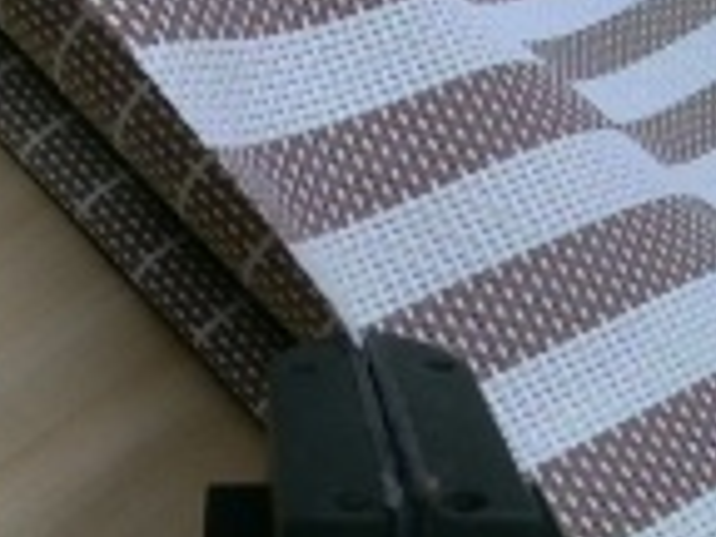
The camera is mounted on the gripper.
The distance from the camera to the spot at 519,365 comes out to 4.8 in.
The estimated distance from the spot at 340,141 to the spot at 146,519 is 2.1 in.
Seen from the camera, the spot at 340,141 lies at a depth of 5.3 in.
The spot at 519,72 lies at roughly 6.3 in from the camera.
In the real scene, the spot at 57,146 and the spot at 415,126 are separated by 2.0 in, point to point.
